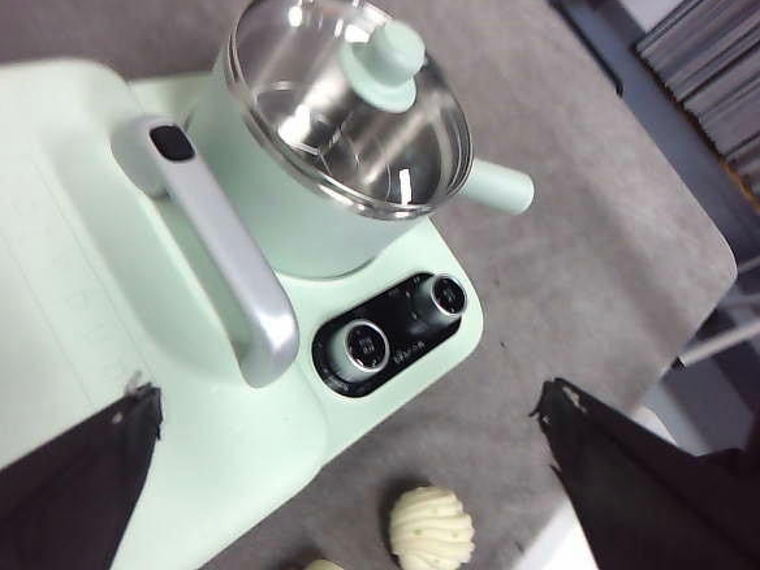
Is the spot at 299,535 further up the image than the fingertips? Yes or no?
No.
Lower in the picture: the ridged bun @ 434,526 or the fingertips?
The ridged bun @ 434,526.
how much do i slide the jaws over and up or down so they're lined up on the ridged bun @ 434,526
Right: 4.9 cm; down: 21.2 cm.
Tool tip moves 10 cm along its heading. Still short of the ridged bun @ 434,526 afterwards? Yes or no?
Yes.
